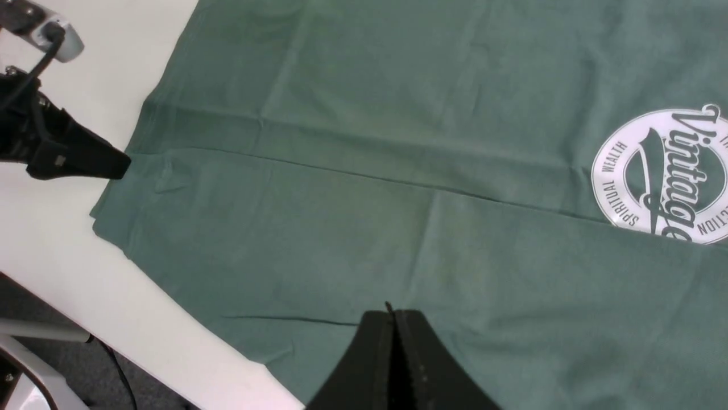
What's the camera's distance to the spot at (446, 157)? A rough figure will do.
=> 36 cm.
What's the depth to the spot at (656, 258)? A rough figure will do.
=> 28 cm.
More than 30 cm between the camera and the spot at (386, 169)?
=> Yes.
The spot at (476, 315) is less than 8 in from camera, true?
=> No.
